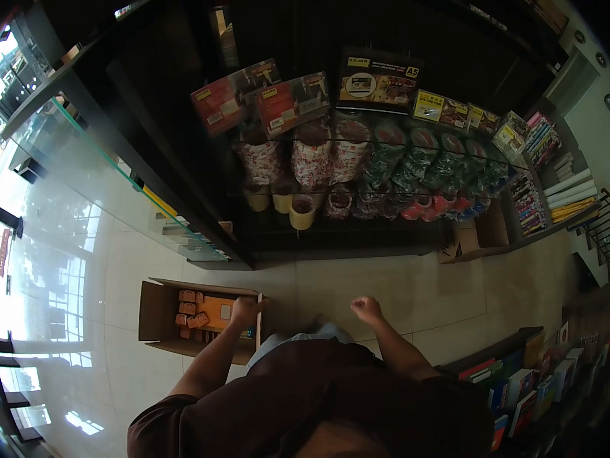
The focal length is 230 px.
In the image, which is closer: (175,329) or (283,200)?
(283,200)

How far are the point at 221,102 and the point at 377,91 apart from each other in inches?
15.98

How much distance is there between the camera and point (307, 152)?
21.72 inches

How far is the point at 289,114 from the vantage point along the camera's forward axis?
1.635 ft

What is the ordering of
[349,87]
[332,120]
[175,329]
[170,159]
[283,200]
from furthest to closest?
[175,329], [283,200], [332,120], [349,87], [170,159]

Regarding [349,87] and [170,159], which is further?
[349,87]

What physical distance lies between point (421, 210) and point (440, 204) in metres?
0.095

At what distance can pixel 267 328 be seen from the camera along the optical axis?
1.408 m

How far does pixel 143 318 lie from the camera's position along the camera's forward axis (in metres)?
0.900

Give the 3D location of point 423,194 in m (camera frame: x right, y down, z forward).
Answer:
(0.502, -0.147, 0.894)

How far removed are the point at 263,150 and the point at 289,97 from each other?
0.151m

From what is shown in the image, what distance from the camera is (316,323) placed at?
1453mm

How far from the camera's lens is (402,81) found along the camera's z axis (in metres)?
0.495

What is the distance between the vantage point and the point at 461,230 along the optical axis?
47.21 inches

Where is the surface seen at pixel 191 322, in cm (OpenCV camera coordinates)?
(-66.2, 55.1, 117.4)

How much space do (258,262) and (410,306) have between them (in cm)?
102.5

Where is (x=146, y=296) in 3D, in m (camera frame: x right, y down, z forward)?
(-0.791, 0.338, 0.939)

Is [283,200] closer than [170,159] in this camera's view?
No

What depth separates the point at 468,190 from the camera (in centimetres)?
76.2

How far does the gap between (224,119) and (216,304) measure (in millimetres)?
1084

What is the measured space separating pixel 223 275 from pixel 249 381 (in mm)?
1268

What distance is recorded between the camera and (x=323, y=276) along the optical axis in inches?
59.30

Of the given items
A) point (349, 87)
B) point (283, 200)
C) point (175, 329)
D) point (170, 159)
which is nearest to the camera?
point (170, 159)
